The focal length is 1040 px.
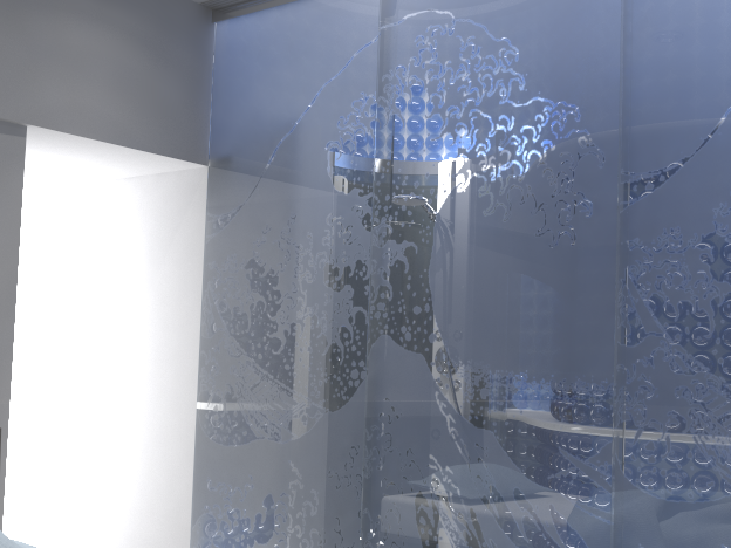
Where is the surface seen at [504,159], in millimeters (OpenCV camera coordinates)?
(501, -412, 3763)

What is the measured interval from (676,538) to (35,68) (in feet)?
9.68

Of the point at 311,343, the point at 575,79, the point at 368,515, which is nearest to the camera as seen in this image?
the point at 575,79

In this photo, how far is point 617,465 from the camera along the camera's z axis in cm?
335

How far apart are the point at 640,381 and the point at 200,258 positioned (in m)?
2.28

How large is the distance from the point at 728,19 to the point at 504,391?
1.43 metres

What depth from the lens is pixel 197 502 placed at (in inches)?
184

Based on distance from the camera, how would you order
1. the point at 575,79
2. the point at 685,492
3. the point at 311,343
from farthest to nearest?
the point at 311,343 → the point at 575,79 → the point at 685,492

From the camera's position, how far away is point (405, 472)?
3918 mm

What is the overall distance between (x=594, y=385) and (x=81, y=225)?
3.10 metres

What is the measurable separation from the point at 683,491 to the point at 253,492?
1945mm

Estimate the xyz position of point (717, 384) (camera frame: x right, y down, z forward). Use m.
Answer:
(1.07, 0.34, 3.17)

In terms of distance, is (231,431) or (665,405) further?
(231,431)

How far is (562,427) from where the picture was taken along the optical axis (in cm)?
351

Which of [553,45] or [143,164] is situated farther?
[143,164]

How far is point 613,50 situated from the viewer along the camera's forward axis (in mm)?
3522

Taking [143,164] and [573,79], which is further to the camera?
[143,164]

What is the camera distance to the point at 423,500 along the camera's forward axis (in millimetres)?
3856

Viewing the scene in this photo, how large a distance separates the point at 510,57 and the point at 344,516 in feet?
6.18

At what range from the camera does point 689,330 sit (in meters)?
3.24

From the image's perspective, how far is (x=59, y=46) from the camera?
4.23 meters

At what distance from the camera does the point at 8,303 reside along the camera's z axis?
13.3ft

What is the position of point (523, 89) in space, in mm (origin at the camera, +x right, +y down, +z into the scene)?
(564, -661, 3738)
